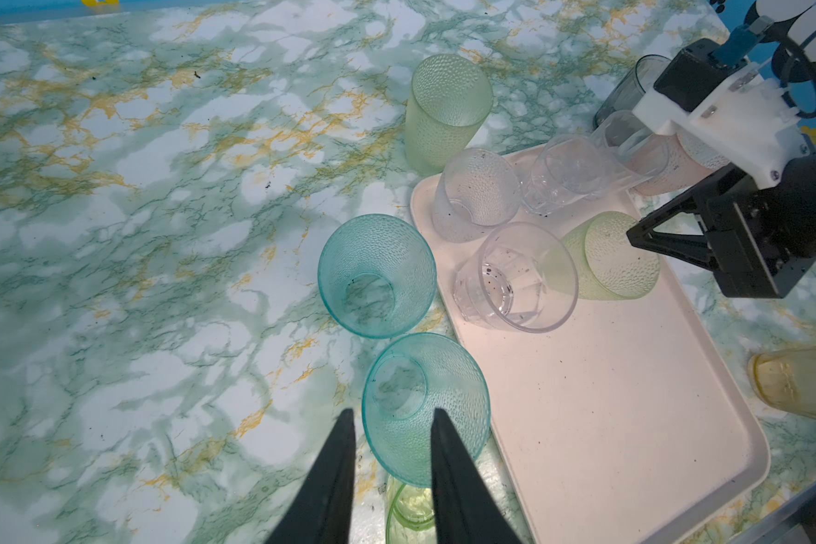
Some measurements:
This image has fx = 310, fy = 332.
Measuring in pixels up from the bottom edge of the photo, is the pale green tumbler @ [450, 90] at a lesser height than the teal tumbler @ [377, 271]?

No

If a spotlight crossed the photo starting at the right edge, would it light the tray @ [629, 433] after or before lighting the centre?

Before

